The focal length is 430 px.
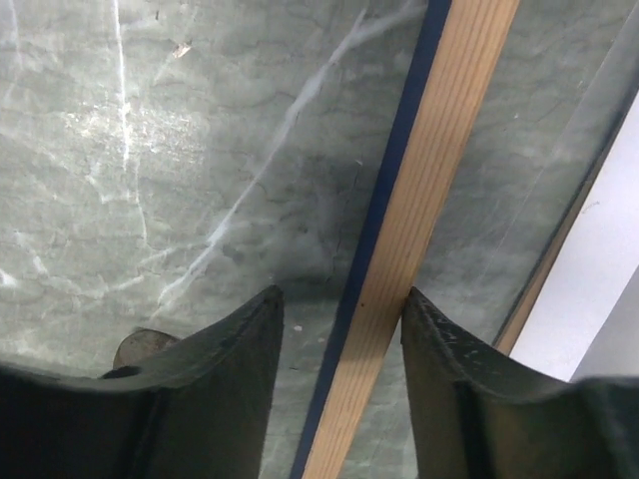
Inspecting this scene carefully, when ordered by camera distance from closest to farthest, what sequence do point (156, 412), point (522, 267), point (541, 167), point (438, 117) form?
point (156, 412) → point (438, 117) → point (541, 167) → point (522, 267)

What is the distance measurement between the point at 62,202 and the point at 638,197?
184mm

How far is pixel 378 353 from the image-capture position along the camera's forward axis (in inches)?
5.68

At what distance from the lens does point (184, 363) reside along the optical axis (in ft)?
0.27

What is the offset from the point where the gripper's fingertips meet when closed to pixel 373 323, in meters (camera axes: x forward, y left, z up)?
(-0.009, -0.010, -0.009)

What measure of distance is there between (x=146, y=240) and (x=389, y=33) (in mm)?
95

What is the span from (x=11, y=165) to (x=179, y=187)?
0.04 metres

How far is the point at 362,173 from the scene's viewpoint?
0.434 ft

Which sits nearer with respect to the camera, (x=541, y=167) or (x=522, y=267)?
(x=541, y=167)

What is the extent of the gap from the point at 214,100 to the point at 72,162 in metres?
0.04

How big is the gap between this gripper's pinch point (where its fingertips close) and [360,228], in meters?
0.02

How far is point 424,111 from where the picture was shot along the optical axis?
0.368 feet

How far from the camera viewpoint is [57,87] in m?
0.12

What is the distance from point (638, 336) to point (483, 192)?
10.9cm

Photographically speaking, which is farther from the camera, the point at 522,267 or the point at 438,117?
the point at 522,267

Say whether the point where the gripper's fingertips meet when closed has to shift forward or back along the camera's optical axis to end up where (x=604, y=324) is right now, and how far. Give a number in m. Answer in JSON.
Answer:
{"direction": "forward", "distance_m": 0.019}

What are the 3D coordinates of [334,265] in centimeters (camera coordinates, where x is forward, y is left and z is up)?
(15.0, -0.6, -0.9)

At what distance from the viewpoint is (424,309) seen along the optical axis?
11.4 cm

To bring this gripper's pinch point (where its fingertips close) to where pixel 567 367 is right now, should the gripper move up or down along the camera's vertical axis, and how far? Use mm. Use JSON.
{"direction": "down", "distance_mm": 39}

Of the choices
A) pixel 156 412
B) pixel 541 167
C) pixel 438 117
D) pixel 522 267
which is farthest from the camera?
pixel 522 267

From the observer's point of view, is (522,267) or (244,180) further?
(522,267)

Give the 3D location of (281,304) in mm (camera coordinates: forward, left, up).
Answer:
(143, 12, -21)

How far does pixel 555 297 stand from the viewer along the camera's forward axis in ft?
0.52

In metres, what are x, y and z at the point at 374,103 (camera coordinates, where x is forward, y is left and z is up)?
(0.122, -0.016, 0.039)

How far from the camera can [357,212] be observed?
13.9 cm

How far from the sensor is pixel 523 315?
165mm

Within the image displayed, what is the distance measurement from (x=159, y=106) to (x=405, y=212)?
7.3 cm
